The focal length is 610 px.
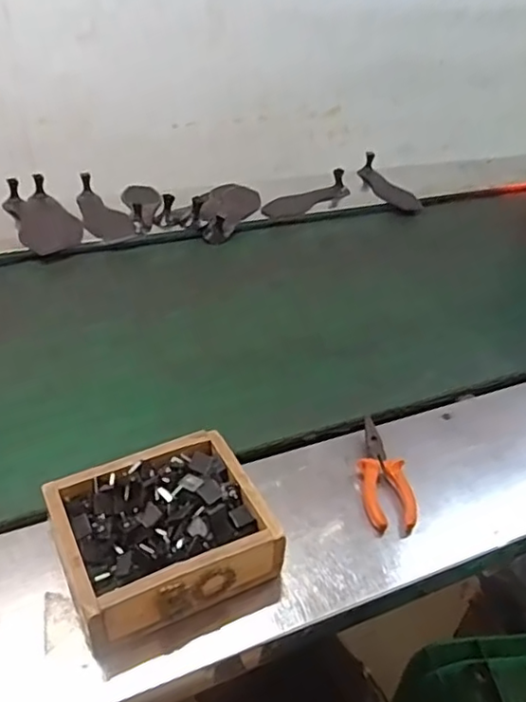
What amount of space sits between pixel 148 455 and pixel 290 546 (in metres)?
0.167

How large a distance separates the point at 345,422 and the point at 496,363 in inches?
10.86

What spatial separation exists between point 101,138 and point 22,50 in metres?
0.312

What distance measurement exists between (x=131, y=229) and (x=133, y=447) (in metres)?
0.517

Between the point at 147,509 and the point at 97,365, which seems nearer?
the point at 147,509

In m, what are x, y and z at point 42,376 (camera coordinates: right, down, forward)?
(-0.292, 0.034, 0.798)

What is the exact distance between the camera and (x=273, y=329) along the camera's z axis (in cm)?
92.4

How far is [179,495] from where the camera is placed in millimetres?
556

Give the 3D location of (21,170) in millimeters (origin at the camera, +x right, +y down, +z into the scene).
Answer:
(-739, -550, 1860)

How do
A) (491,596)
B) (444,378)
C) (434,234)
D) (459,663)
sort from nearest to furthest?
1. (459,663)
2. (444,378)
3. (491,596)
4. (434,234)

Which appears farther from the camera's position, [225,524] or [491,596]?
[491,596]

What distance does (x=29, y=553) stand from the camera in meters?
0.558

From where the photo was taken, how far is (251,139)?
2.153 m

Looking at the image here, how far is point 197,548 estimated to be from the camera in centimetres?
52.1

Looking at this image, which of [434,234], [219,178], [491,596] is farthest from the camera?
[219,178]

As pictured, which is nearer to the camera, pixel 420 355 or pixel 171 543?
pixel 171 543

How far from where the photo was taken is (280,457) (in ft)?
2.238

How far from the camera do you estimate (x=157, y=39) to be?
1.862m

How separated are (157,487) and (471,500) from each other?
34.0cm

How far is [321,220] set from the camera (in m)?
1.249

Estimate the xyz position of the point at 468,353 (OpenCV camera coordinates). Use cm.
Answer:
(30.8, 0.4, 91.6)

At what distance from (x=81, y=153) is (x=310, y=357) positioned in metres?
1.340

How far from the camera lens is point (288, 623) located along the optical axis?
0.545m
